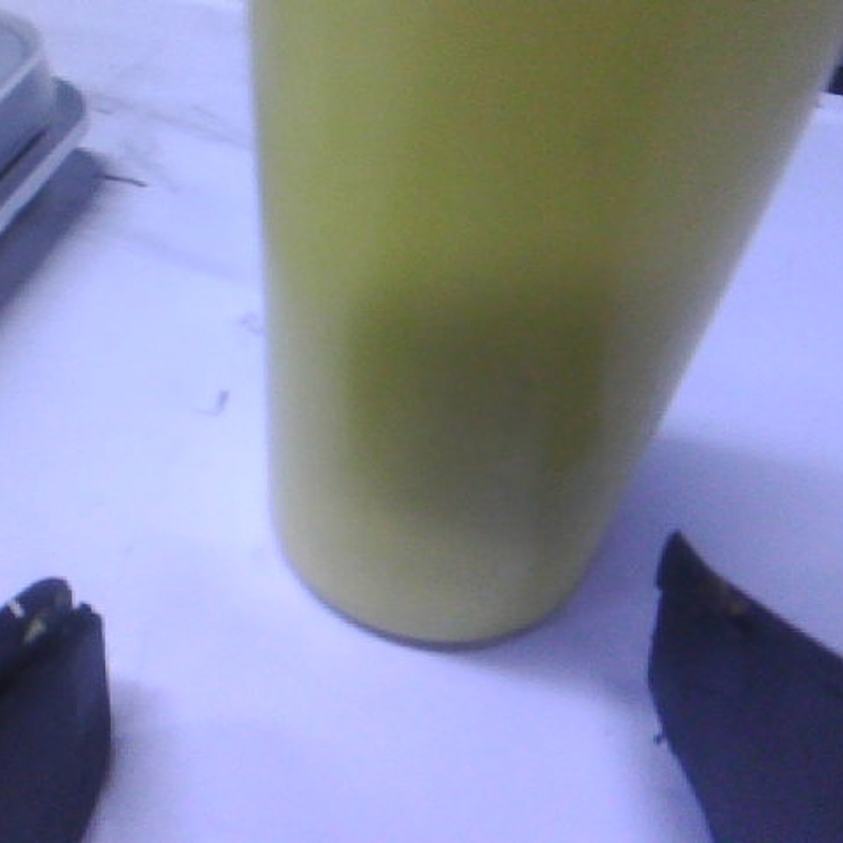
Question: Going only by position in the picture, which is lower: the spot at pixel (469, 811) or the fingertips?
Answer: the spot at pixel (469, 811)

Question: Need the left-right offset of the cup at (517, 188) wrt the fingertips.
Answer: right 1.3 centimetres

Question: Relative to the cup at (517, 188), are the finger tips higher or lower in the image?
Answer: lower

